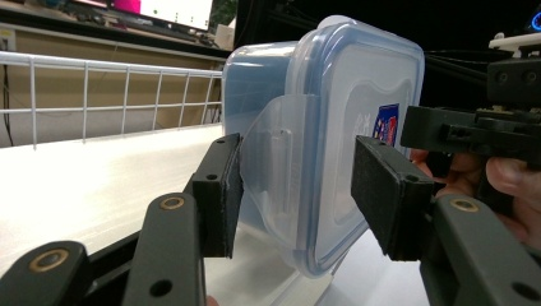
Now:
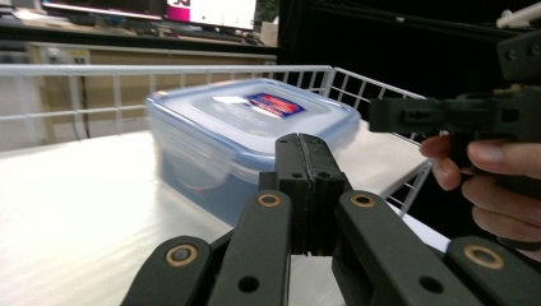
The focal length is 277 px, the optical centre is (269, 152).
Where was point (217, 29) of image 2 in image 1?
[169, 26]
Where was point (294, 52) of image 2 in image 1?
hidden
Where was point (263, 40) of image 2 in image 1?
[217, 42]
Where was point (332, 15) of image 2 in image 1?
[288, 26]
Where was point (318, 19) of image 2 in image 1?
[275, 28]
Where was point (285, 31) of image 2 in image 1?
[242, 34]
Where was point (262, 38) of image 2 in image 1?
[216, 40]
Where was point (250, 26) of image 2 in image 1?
[205, 26]
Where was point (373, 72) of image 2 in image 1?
hidden
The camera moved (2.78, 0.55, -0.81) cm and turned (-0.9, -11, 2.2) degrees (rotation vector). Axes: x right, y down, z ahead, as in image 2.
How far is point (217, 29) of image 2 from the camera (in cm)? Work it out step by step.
Match in image 1: (169, 26)
Lens distortion: small
Without the rotation = (169, 26) rotated by (0.9, 11, -2.2) degrees = (221, 30)
Parallax in x = 221 - 217 = 4 px, too small to triangulate
Depth by eye ≈ 184.0 cm
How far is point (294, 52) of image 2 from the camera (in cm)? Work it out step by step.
Match in image 1: hidden, so can't triangulate
Depth by eye ≈ 140.6 cm
